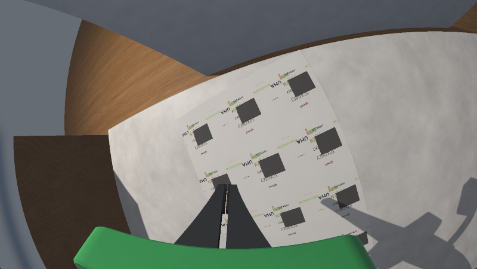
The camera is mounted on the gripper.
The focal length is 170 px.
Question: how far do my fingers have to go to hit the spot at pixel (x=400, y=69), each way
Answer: The fingertips will meet the spot at pixel (x=400, y=69) after a gripper-frame move of 8.8 inches right, 4.9 inches up and 1.5 inches forward.

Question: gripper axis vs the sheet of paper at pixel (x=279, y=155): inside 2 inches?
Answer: No.

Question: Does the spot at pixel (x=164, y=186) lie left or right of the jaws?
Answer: To bring the tool in line with the spot at pixel (x=164, y=186), nudge it left.

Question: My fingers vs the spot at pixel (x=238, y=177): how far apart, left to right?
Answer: With respect to the gripper tips, the lateral displacement of the spot at pixel (x=238, y=177) is 0.4 inches right.

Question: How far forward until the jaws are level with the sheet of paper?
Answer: Projected onto the approach axis, the distance from the fingertips to the sheet of paper comes to 2.5 inches.

